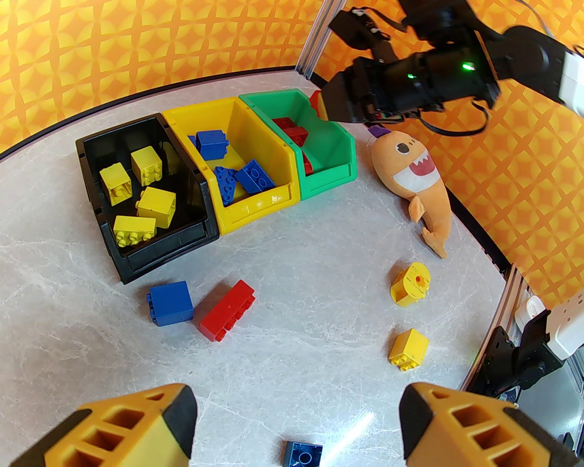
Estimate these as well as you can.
Q: Splitting the picture with one vertical line so the yellow square brick located at column 408, row 349 and the flat blue brick located at column 303, row 454 land on different sides, which side gets the yellow square brick located at column 408, row 349: left or right?
A: Right.
Q: To slide the yellow square brick located at column 408, row 349 until it touches the blue square brick located at column 169, row 303, which way, left or right, must the yellow square brick located at column 408, row 349 be pushed as seen in the image?
A: Left.
